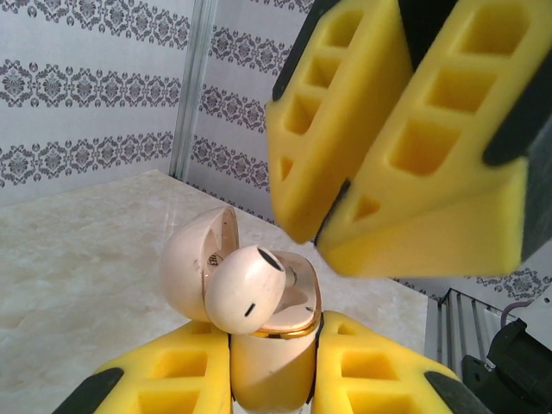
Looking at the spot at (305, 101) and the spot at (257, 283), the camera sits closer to the spot at (257, 283).
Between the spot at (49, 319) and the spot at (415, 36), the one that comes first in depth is the spot at (415, 36).
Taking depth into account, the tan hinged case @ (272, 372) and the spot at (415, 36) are 0.089 meters apart.
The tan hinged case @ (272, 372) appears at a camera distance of 0.075 meters.
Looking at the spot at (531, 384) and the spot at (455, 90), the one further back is the spot at (531, 384).
